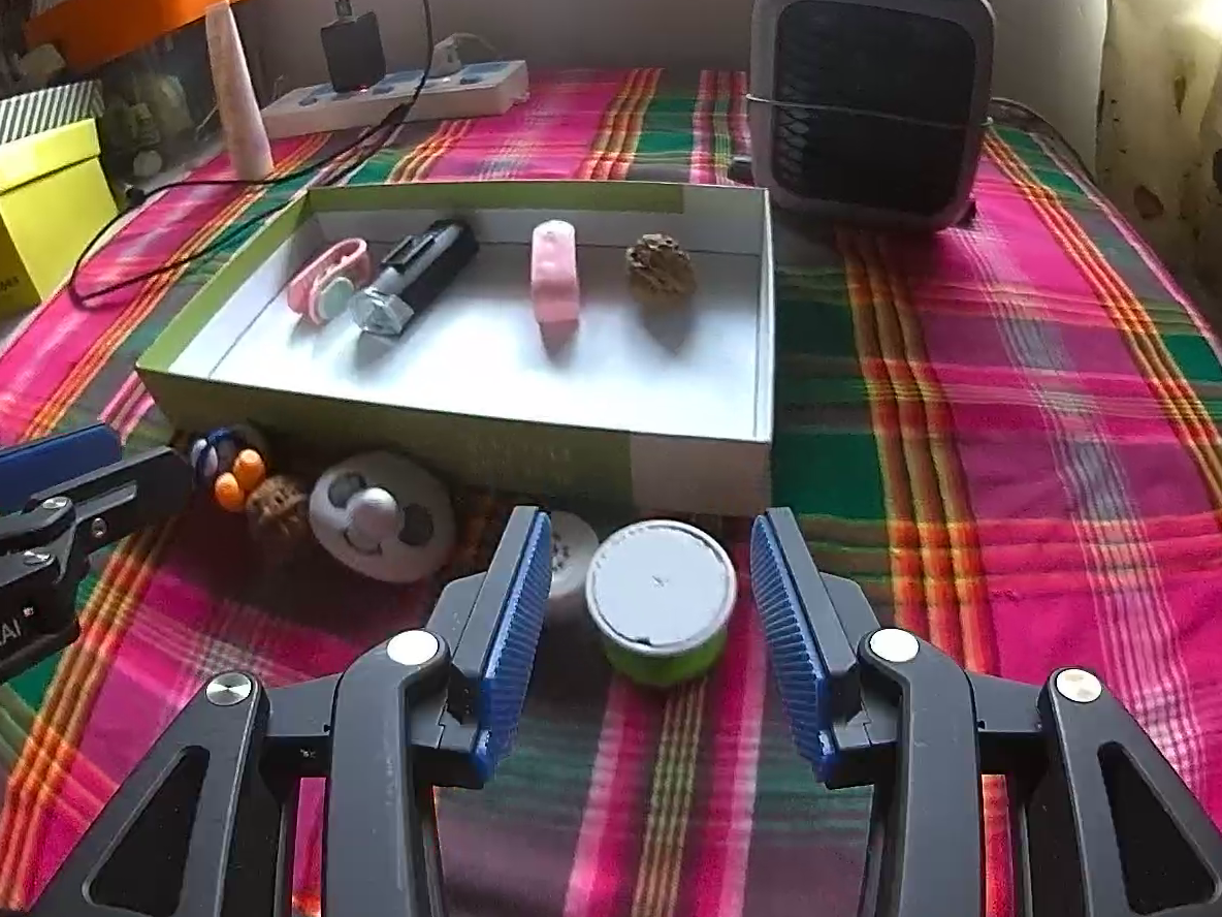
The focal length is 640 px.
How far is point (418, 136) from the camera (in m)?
0.437
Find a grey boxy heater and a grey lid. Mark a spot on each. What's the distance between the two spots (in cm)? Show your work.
Grey boxy heater: at (873, 87), depth ~ 25.5 cm
Grey lid: at (664, 603), depth ~ 13.5 cm
Offset in the image plane ~ 20.4 cm
Depth offset = 25.5 - 13.5 = 12.0 cm
Total distance = sqrt(offset in the image plane**2 + depth offset**2) = sqrt(20.4**2 + 12.0**2) = 23.7 cm
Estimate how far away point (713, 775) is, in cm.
12.9
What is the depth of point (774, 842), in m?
0.115
